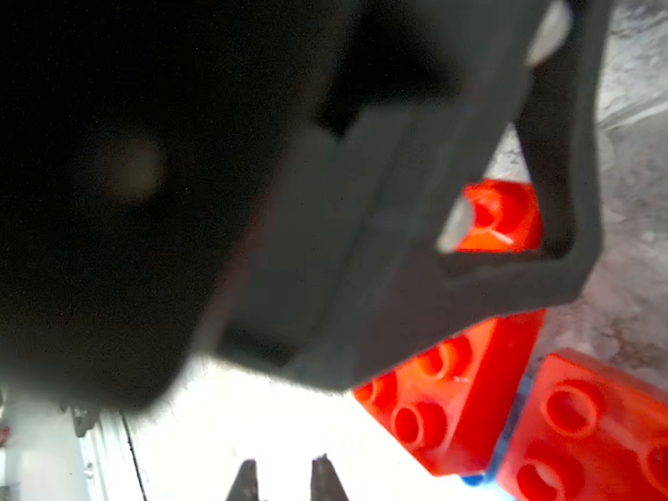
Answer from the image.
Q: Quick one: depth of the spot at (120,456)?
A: 30.0 cm.
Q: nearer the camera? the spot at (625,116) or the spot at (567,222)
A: The spot at (567,222).
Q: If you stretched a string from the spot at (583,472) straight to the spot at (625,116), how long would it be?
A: 8.7 cm.
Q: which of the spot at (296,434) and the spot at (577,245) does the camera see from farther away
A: The spot at (296,434).
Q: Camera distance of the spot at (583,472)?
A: 8.8 cm.
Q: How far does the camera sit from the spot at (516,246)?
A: 9.2 cm.
